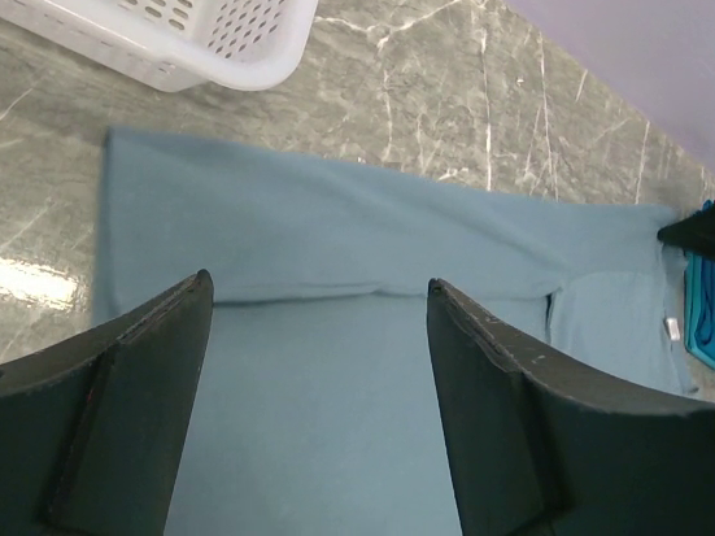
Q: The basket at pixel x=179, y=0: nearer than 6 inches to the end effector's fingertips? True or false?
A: false
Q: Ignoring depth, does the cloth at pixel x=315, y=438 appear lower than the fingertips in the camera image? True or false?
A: true
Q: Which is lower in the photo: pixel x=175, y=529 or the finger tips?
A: pixel x=175, y=529
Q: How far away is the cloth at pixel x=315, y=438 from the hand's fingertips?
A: 222 millimetres
